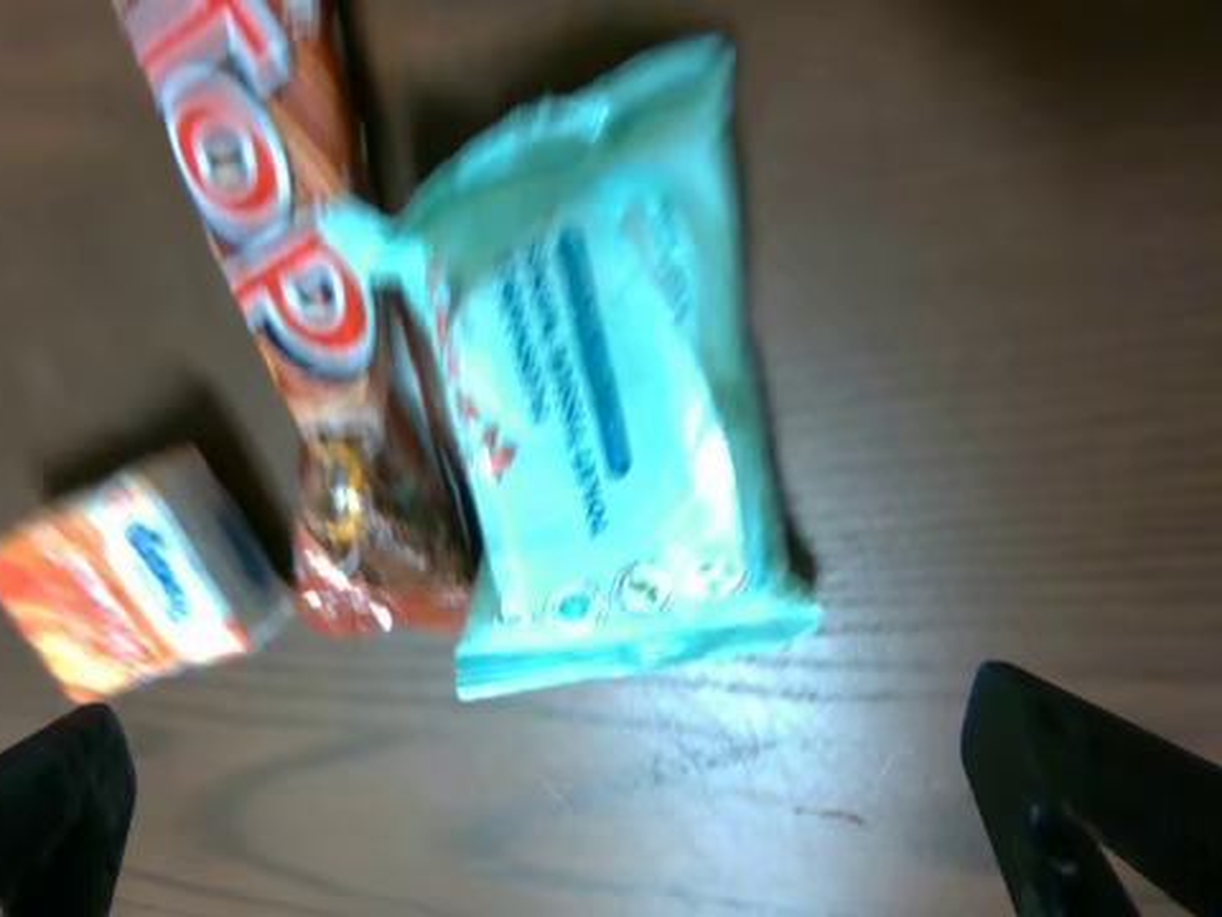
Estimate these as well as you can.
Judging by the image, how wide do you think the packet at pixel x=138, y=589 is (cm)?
I'd say 6.9 cm.
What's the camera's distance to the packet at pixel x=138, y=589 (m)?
It's 0.208 m away.
